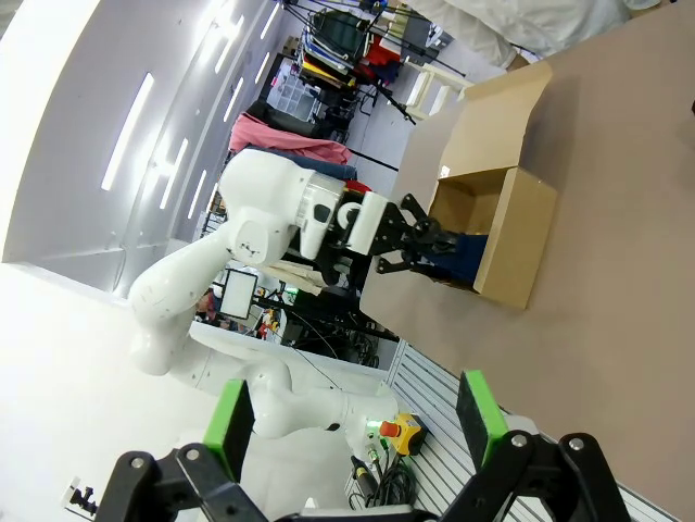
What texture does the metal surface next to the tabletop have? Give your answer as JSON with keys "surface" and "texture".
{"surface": "metal surface beside the table", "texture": "parallel ridges and grooves"}

Could you estimate how far the box at x=512, y=244 is from the camera, in m? Tell me briefly.
Maybe 0.48m.

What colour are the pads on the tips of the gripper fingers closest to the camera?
Bright green

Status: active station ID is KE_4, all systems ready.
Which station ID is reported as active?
The active station ID is KE_4.

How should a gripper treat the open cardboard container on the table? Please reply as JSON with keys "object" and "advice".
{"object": "open cardboard box", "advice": "Grip it lightly by a side wall and avoid crushing it or tearing the flap."}

